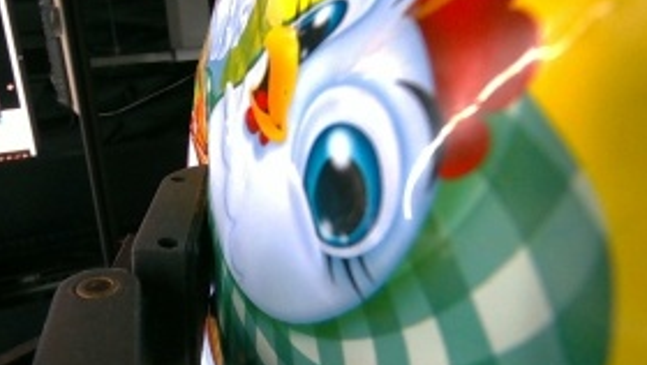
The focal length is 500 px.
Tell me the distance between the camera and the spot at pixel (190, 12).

approx. 1.69 m

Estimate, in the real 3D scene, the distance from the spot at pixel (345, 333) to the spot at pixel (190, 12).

approx. 1.79 m

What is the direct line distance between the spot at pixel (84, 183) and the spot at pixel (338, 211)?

approx. 1.92 m

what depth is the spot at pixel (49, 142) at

approx. 1.63 m

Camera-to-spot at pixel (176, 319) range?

approx. 0.09 m

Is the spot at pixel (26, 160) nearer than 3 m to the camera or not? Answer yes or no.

yes

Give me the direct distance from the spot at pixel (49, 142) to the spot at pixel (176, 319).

approx. 1.80 m

